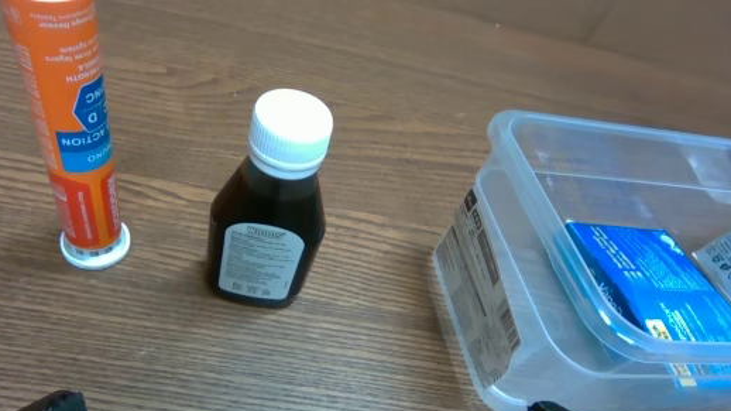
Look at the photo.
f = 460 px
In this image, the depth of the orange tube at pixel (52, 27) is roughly 5.5in.
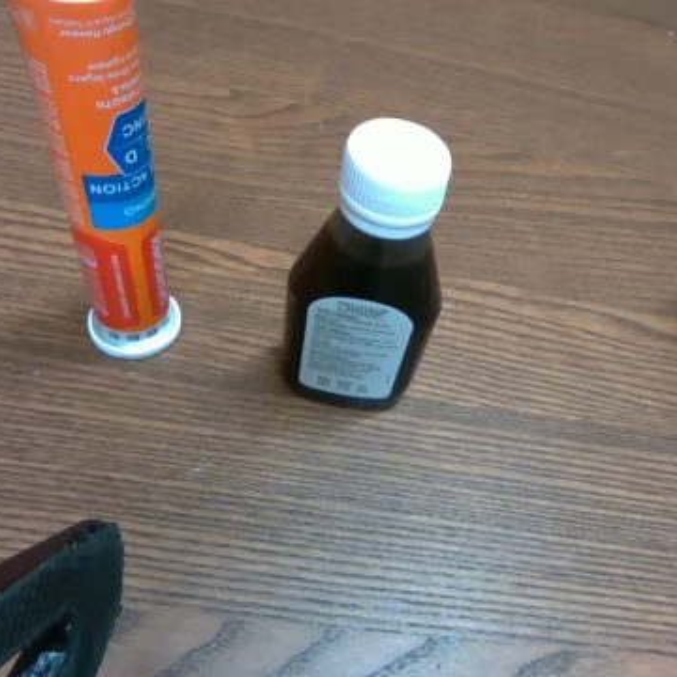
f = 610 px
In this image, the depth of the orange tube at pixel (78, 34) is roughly 5.5in.
